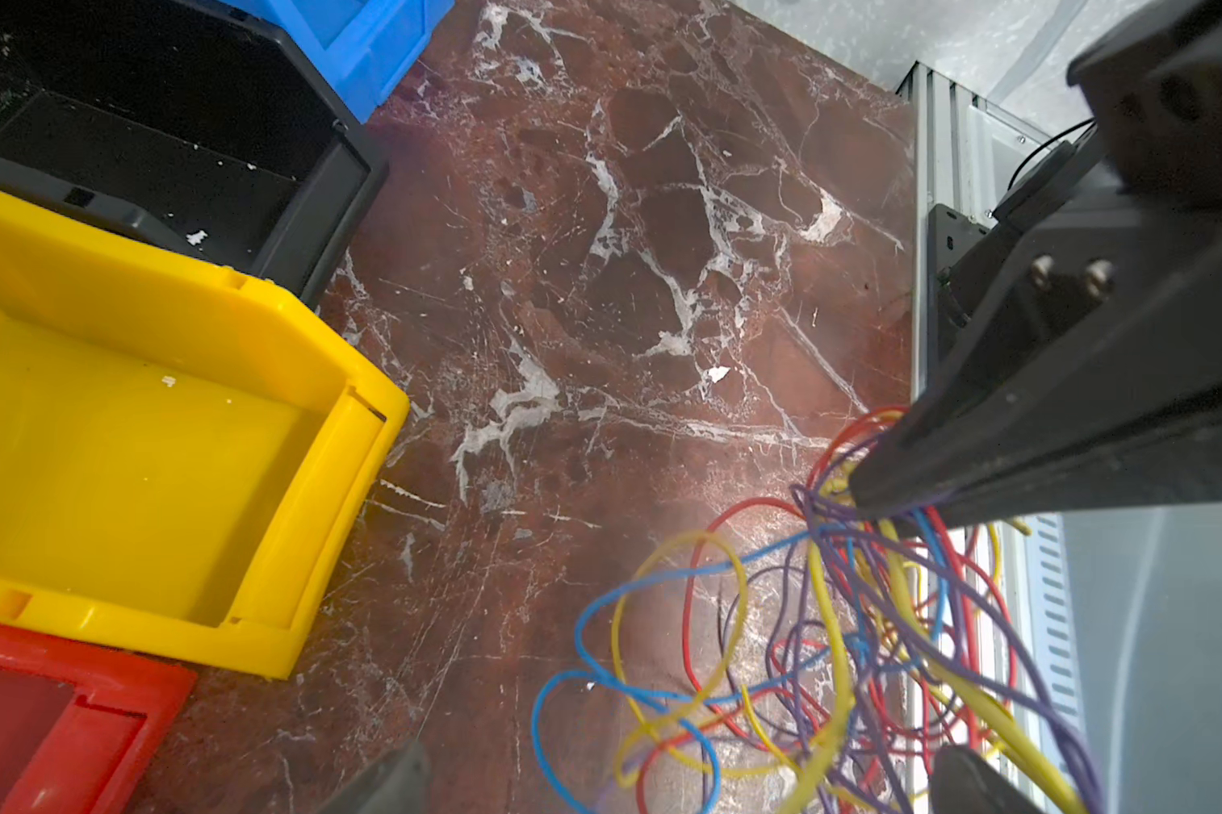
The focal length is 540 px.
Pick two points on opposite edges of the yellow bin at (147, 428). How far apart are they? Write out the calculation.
Physical size ≈ 12.3 cm
Edge pixels: (37, 630), (166, 251)
Size in the image = √((166 − 37)² + (630 − 251)²) = 400 px
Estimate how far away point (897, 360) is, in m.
0.414
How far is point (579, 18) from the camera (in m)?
0.443
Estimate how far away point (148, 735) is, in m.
0.182
